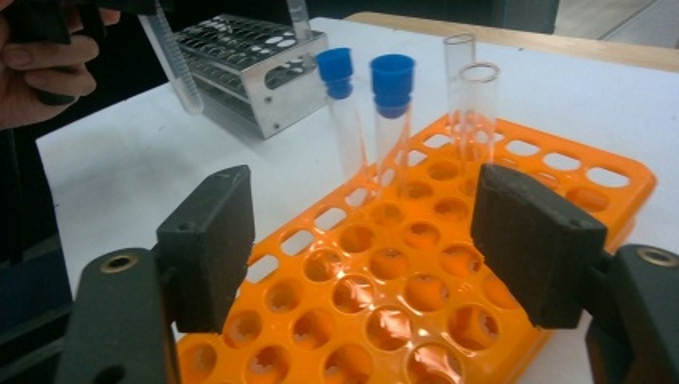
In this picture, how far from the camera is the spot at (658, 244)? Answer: Around 7.7 inches.
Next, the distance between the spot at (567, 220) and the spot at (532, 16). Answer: I'd say 78.3 inches.
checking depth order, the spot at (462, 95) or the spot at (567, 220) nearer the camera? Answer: Pretty sure it's the spot at (567, 220).
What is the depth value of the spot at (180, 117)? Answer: Somewhere near 17.3 inches.
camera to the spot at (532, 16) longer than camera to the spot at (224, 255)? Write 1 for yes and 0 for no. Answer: 1
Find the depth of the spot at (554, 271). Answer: 2.8 inches or so.
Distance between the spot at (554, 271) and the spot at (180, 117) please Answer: 18.0 inches
